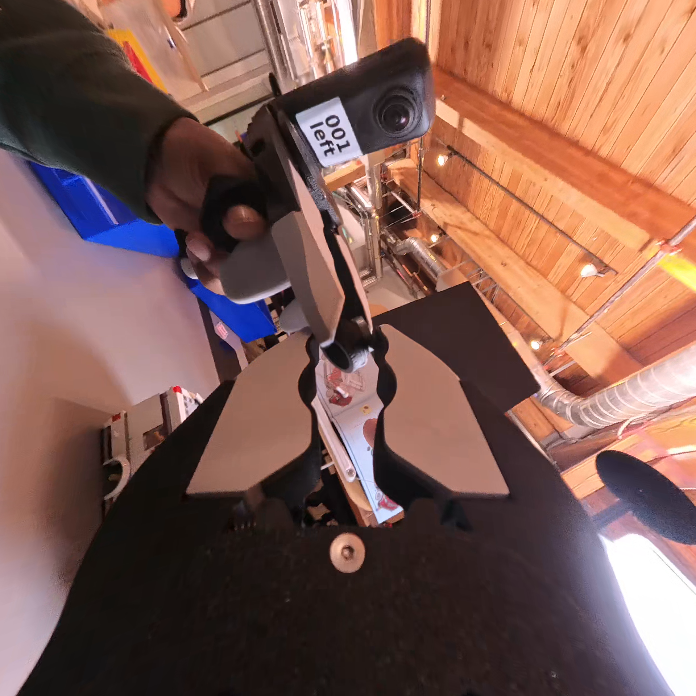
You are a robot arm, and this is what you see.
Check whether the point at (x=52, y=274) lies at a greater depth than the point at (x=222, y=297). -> No.
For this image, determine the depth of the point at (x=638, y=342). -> 265.2 cm.
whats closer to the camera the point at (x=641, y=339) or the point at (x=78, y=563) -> The point at (x=78, y=563).
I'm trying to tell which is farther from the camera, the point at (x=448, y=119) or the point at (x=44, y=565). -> The point at (x=448, y=119).
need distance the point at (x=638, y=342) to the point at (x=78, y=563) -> 374.5 cm.
